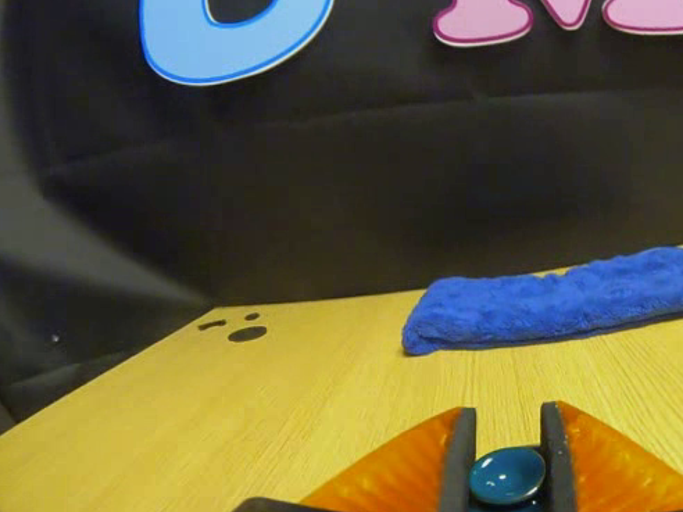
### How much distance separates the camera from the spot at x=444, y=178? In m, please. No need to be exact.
about 0.54 metres

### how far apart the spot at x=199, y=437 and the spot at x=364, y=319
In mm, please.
about 299 millimetres

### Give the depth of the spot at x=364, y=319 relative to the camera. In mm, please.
about 573 millimetres

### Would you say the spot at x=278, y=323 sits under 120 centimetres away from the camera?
yes

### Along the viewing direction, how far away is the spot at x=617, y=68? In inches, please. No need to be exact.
about 17 inches

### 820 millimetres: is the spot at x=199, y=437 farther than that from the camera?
no

